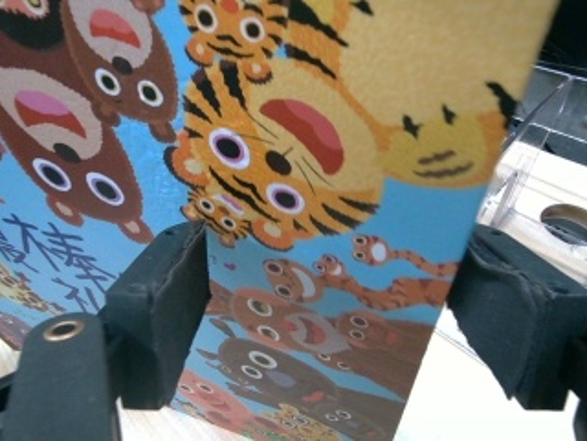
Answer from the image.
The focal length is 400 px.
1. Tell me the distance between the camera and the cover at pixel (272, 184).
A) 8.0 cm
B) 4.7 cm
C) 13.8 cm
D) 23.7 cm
A
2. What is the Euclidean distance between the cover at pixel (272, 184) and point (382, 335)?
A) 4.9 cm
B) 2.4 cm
A
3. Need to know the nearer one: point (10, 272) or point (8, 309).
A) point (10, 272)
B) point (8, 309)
A
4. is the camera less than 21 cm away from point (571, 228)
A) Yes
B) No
B
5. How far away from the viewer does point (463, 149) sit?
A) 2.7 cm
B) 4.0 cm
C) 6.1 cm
C
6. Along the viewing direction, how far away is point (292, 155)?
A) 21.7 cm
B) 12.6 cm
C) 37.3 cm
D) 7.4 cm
D
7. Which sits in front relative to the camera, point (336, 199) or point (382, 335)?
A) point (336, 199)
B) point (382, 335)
A
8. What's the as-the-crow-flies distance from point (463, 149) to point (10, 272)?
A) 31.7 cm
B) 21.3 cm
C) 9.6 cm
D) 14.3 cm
B
